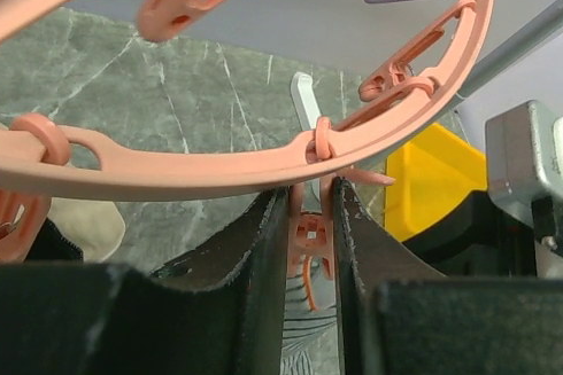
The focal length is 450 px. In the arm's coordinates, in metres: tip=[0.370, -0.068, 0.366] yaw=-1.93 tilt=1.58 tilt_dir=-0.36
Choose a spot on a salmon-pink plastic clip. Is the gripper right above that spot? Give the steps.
Salmon-pink plastic clip: pixel (13, 228)
Spot straight below the gripper: (313, 186)
Offset right in the image ≈ -0.074 m
Offset up in the image ≈ -0.024 m
Image right, in the arm's axes = (cos(yaw), sin(yaw)) = (cos(-1.93), sin(-1.93)) = (-0.352, -0.936)
Image up, in the arm's axes = (-sin(yaw), cos(yaw)) = (0.936, -0.352)
Move = offset right × image right + offset up × image up = -0.074 × (-0.352, -0.936) + (-0.024) × (0.936, -0.352) = (0.004, 0.078) m
New position = tip + move = (0.370, -0.068) + (0.004, 0.078) = (0.374, 0.010) m
Length of the move = √(0.004² + 0.078²) = 0.078 m
Lined up (within 0.02 m)? 0.078 ≥ 0.02, so no
